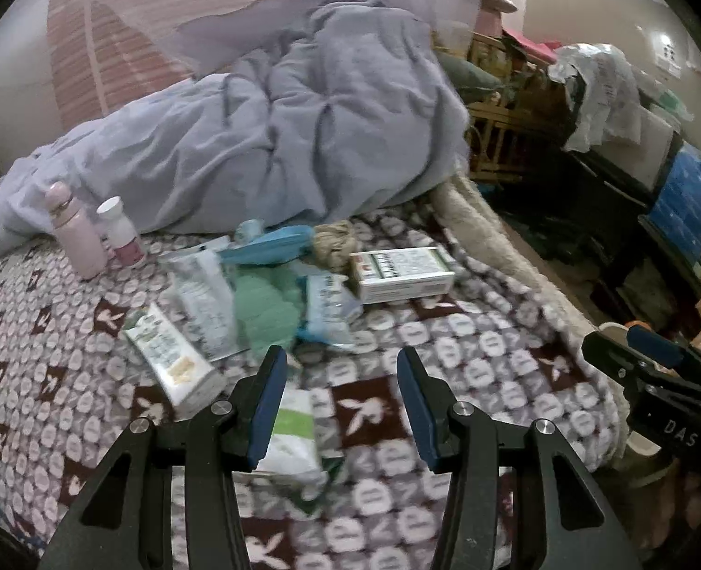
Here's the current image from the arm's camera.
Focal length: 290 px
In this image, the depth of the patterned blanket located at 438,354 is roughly 24 centimeters.
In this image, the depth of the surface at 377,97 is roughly 28 centimeters.
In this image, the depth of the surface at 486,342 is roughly 25 centimeters.
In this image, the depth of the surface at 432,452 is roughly 7 centimeters.
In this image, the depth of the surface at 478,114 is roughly 87 centimeters.
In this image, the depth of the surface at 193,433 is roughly 6 centimeters.
